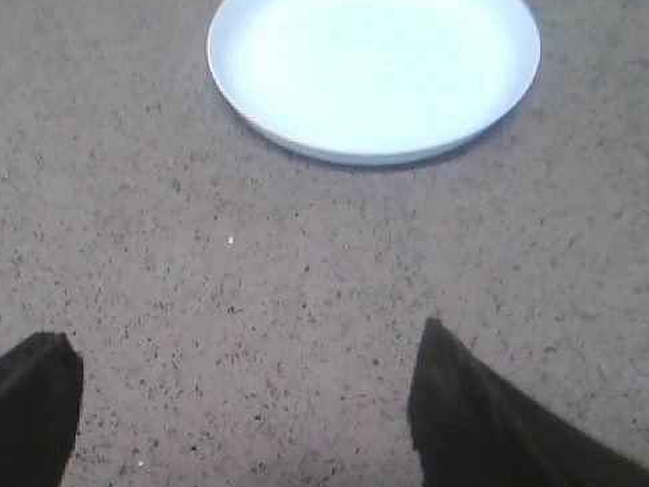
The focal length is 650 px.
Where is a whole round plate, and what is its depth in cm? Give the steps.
Location: (361, 53)
Opposite edges: (209, 54), (539, 54)
Size in the image = 539 − 209 = 330 px
True size ≈ 17.8 cm
Distance from the camera = focal length × true size / size in the image = 650 × 17.8 / 330 = 35.1 cm
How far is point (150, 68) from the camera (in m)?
0.393
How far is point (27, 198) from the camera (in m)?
0.342
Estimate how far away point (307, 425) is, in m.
0.264
